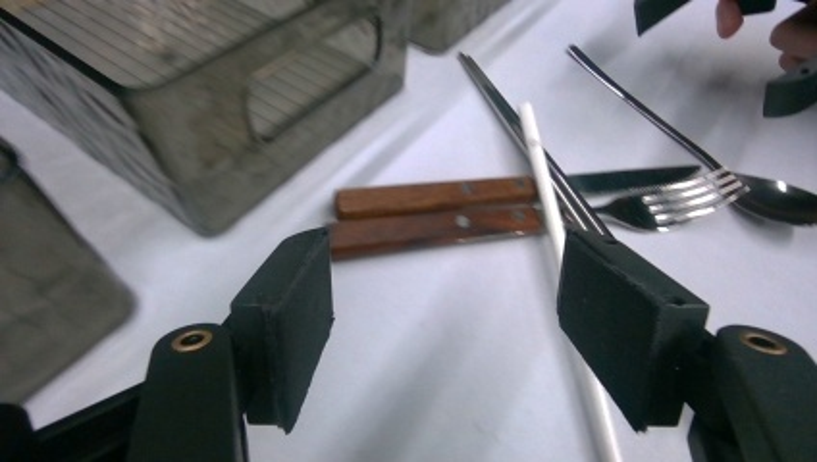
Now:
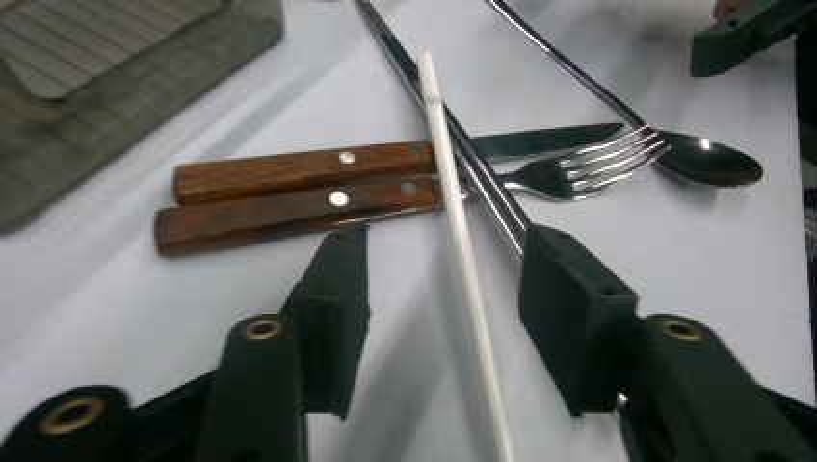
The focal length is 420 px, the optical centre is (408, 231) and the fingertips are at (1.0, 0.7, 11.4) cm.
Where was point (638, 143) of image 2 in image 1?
[715, 183]
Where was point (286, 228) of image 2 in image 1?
[421, 242]
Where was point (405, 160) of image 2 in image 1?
[512, 192]
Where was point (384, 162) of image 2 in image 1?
[496, 193]
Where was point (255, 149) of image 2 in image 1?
[389, 178]
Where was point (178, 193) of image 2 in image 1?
[339, 210]
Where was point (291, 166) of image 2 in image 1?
[424, 193]
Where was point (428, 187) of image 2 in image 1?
[533, 215]
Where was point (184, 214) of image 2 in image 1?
[344, 227]
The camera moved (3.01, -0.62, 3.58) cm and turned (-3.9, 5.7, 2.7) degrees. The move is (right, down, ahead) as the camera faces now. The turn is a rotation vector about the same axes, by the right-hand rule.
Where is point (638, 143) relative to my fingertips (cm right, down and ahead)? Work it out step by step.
Same point in image 1: (715, 183)
Lens distortion: small, but the shift is too small to rely on once the turn is undone
Depth by eye ≈ 18.8 cm
Right of the camera = (x − centre x) × depth ÷ focal length = (638 − 408) × 18.8 ÷ 420 = 10.3 cm
Down from the camera = (y − centre y) × depth ÷ focal length = (143 − 231) × 18.8 ÷ 420 = -3.9 cm
From the fingertips = (right, down, depth) − fingertips = (10.3, -3.9, 18.8) − (1.0, 0.7, 11.4) = (9.3, -4.6, 7.4) cm
Between the fingers? no
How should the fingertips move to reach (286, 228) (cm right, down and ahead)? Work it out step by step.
Same point in image 1: (421, 242)
Lens distortion: small
With the camera's turn undone = (421, 242) rotated by (3.9, -5.7, -2.7) degrees = (379, 214)
Disparity in x = 379 − 286 = 93 px
Pixels from centre = 379 − 408 = -29 px
Depth = (focal length × move right − pixels from centre × move ahead) ÷ disparity = (420 × 3.01 − (-29) × 3.58) ÷ 93 = (1264.2 − (-103.82)) ÷ 93 = 1368.02 ÷ 93 = 14.7 cm
Right of the camera = (x − centre x) × depth ÷ focal length = (286 − 408) × 14.7 ÷ 420 = -4.3 cm
Down from the camera = (y − centre y) × depth ÷ focal length = (228 − 231) × 14.7 ÷ 420 = -0.1 cm
From the fingertips = (right, down, depth) − fingertips = (-4.3, -0.1, 14.7) − (1.0, 0.7, 11.4) = (-5.3, -0.8, 3.3) cm
Between the fingers? no
